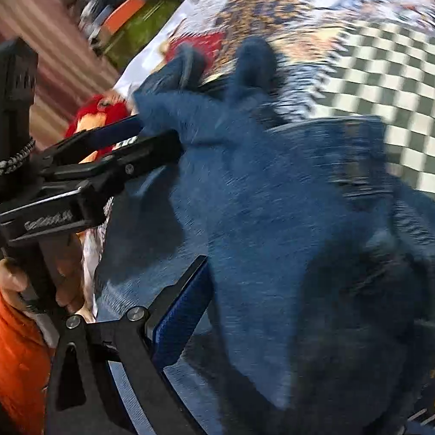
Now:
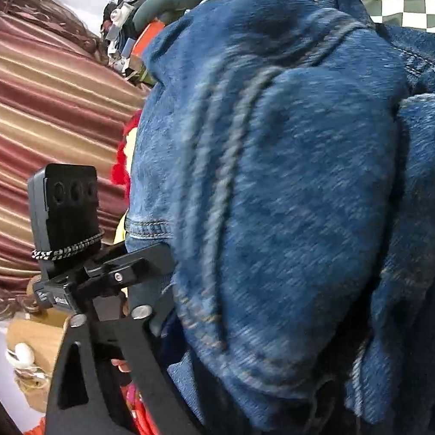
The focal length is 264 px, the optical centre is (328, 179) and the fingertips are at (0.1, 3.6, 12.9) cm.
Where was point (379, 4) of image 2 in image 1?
[387, 130]
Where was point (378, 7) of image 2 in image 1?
[386, 132]
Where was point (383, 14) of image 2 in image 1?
[389, 143]
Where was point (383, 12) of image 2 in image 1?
[389, 140]
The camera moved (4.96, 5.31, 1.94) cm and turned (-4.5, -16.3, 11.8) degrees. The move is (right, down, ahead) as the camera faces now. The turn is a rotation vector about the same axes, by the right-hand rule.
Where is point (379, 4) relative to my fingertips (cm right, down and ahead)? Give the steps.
In image 1: (387, 130)
Lens distortion: too large to triangulate
Estimated depth ≈ 14.7 cm
Right of the camera ≈ 3.4 cm
Down from the camera ≈ -11.7 cm
From the fingertips = (right, down, depth) - fingertips = (3.4, -11.7, 14.7) - (0.1, 3.6, 12.9) = (3.3, -15.3, 1.8) cm
Between the fingers? no
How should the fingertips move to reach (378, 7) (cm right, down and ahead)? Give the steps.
In image 1: (386, 132)
Lens distortion: too large to triangulate
Estimated depth ≈ 14.7 cm
Right of the camera ≈ 3.4 cm
Down from the camera ≈ -11.5 cm
From the fingertips = (right, down, depth) - fingertips = (3.4, -11.5, 14.7) - (0.1, 3.6, 12.9) = (3.3, -15.1, 1.8) cm
Between the fingers? no
